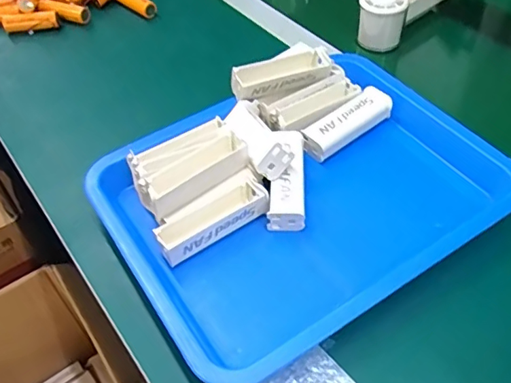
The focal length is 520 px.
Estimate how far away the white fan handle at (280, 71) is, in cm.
53.1
